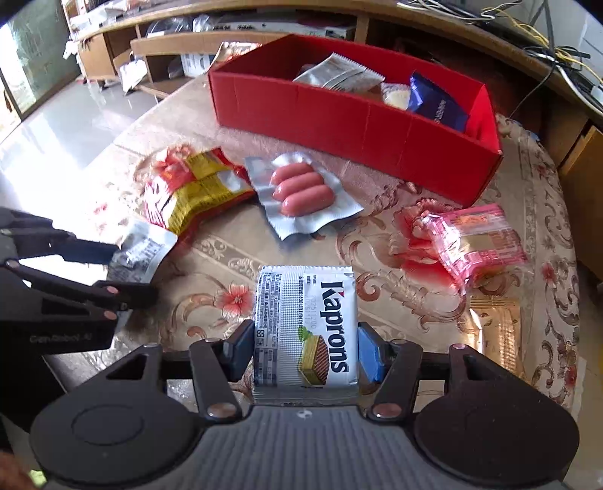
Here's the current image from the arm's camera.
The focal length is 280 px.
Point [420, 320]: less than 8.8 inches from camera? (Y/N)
Y.
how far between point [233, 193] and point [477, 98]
12.6 inches.
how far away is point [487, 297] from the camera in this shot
7.0 inches.
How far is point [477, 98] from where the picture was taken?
10.4 inches.
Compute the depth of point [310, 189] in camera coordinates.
8.4 inches.
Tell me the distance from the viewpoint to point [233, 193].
8.3 inches.
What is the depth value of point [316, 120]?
8.9 inches.
